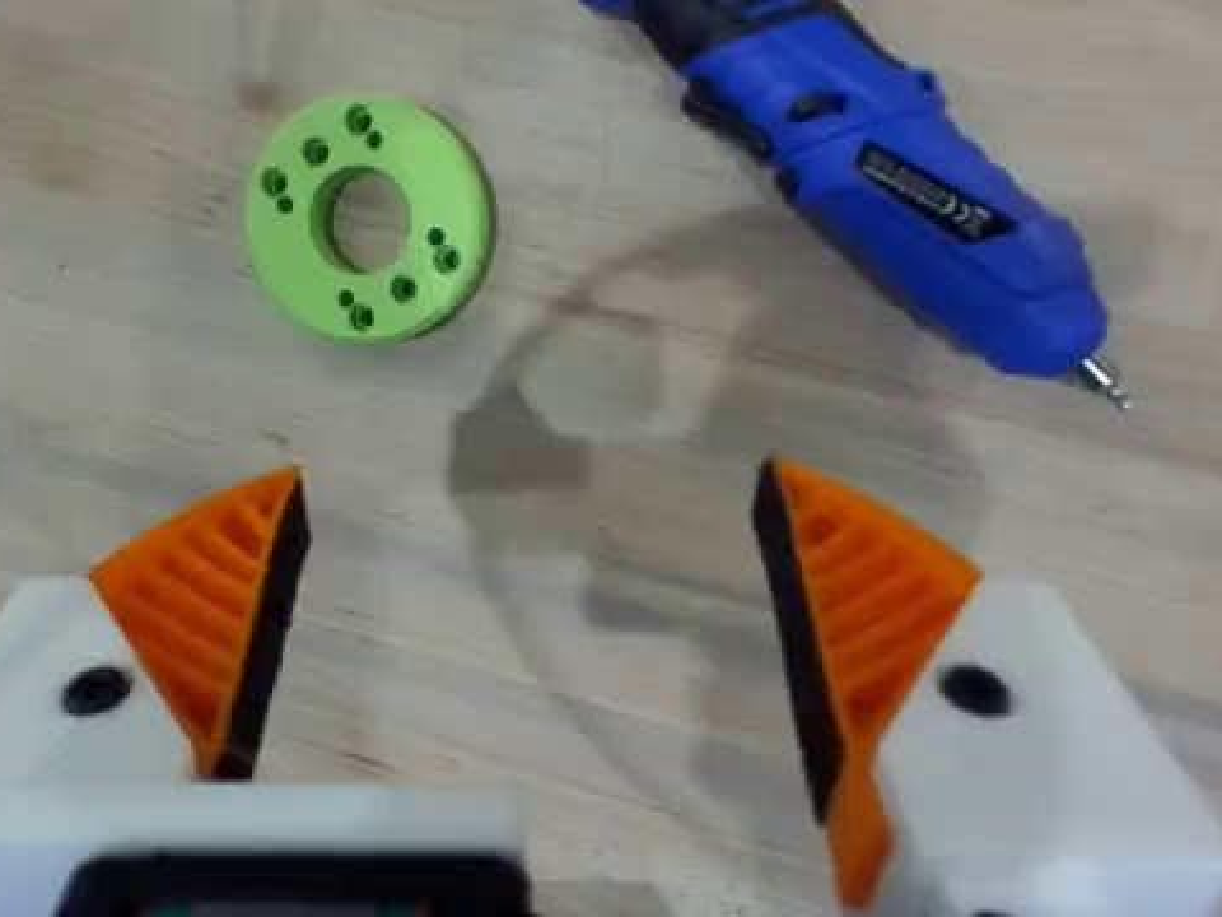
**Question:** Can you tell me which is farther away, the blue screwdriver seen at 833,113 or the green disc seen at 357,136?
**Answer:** green disc

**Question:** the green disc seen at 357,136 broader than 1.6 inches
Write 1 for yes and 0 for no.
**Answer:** 1

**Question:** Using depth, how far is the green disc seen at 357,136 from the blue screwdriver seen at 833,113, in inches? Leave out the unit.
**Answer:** 6.3

